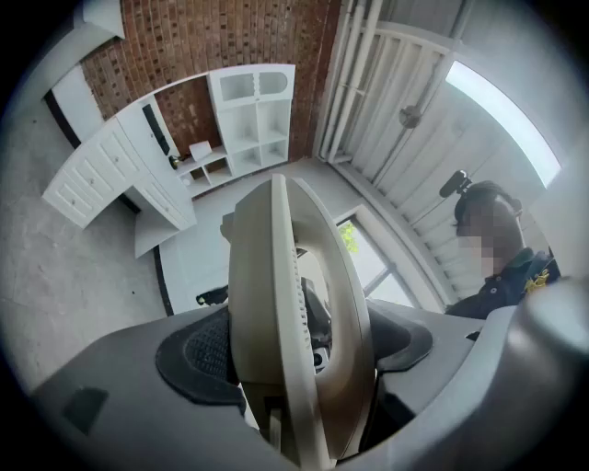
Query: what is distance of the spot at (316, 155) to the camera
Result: 2.15 m.
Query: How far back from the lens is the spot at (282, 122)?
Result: 1.22 m.
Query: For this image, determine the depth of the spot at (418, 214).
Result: 1.44 m.
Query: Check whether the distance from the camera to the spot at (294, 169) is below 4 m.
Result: Yes.
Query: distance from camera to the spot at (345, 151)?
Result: 1.93 m.
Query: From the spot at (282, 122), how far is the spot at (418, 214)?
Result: 1.92 m.
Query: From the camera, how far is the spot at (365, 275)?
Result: 1.75 m.
